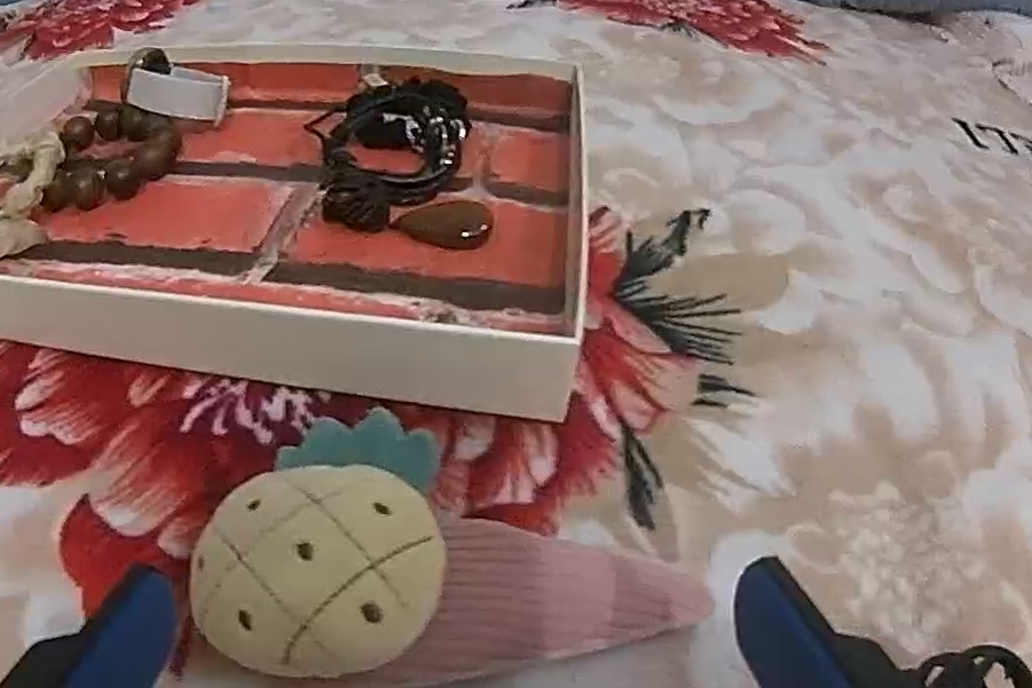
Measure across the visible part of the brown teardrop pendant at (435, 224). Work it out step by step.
Actual size ~ 4.1 cm
Endpoints: (394, 224), (493, 224)
Size in the image = 493 - 394 = 99 px
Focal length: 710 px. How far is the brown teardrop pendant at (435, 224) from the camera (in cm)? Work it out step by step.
Distance = focal length * actual size / size in the image = 710 * 4.1 / 99 = 29.4 cm
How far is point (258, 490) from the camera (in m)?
0.163
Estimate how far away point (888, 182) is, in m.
0.342
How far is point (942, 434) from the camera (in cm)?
21.3
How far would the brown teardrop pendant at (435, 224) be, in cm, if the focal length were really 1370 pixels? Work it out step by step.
Distance = focal length * actual size / size in the image = 1370 * 4.1 / 99 = 56.7 cm
